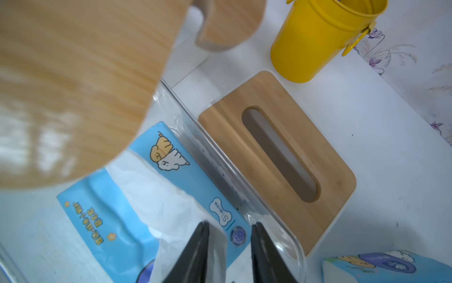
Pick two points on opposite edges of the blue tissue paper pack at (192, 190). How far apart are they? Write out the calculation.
Real size ~ 13.0 cm
Edges: (144, 132), (242, 250)
Size in the image = sqrt((242 - 144)**2 + (250 - 132)**2) = 153 px
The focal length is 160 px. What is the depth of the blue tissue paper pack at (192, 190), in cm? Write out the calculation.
Distance = focal length * real size / size in the image = 160 * 13.0 / 153 = 13.6 cm
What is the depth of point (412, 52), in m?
0.30
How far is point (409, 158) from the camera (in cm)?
28.3
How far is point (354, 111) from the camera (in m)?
0.28
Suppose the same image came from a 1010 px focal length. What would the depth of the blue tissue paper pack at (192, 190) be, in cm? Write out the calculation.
Distance = focal length * real size / size in the image = 1010 * 13.0 / 153 = 85.8 cm
